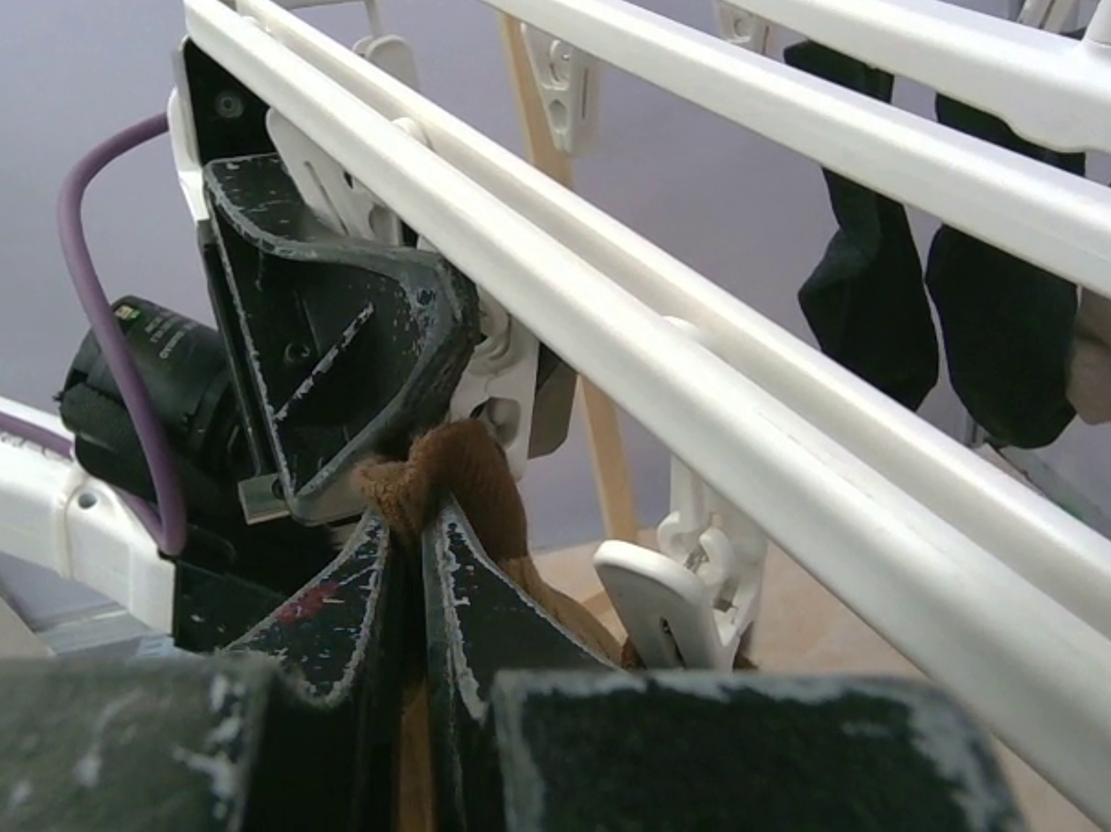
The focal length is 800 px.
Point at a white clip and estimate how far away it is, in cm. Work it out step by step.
Position in the image: (568, 70)
Endpoints: (538, 93), (598, 77)
Apparent size = √((598 − 538)² + (93 − 77)²) = 62 px
Real size ≈ 2.2 cm
Distance = focal length × real size / apparent size = 800 × 2.2 / 62 = 28.4 cm
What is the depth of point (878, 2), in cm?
21.3
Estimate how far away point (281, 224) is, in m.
0.190
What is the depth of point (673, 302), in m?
0.107
